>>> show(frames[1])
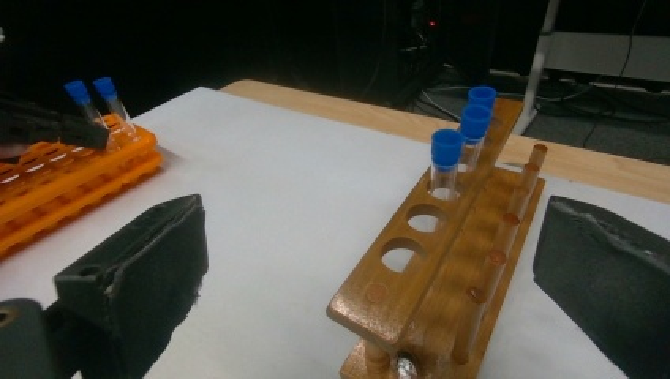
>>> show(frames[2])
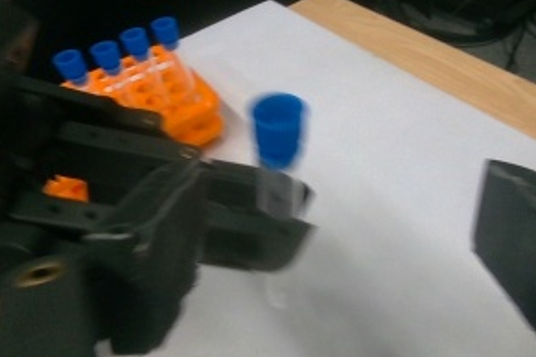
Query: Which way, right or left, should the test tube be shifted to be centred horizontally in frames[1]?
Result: left
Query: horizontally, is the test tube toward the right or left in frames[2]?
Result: left
